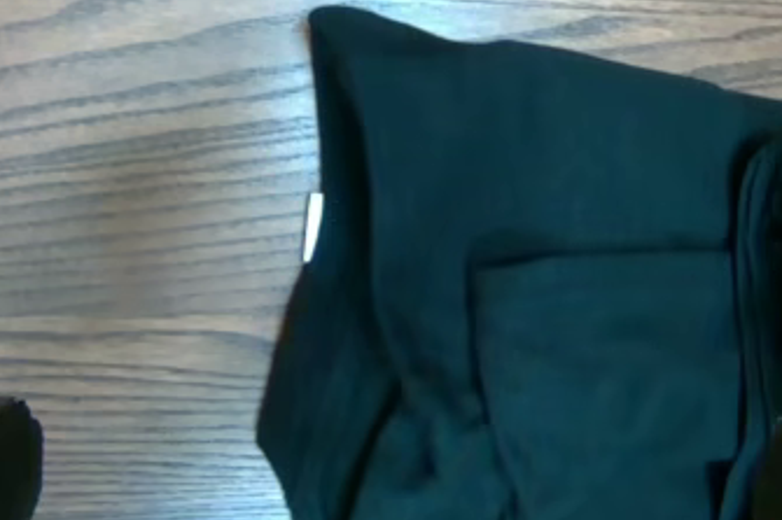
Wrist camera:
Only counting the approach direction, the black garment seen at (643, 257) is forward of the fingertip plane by 0.18 m.
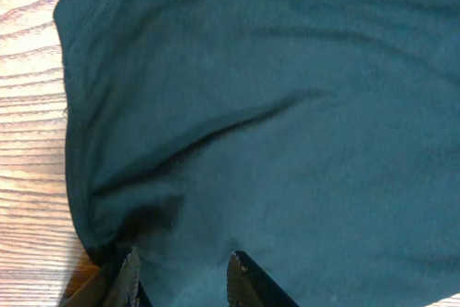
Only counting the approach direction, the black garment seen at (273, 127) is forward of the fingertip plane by 0.13 m.
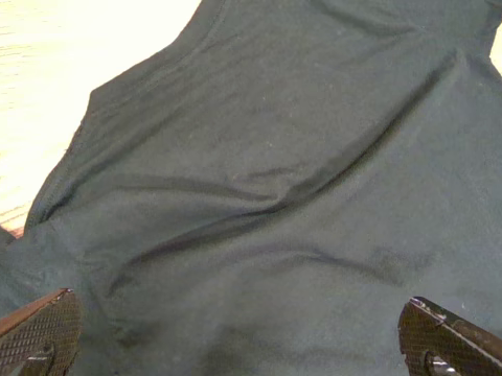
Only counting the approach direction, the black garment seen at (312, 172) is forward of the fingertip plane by 0.22 m.
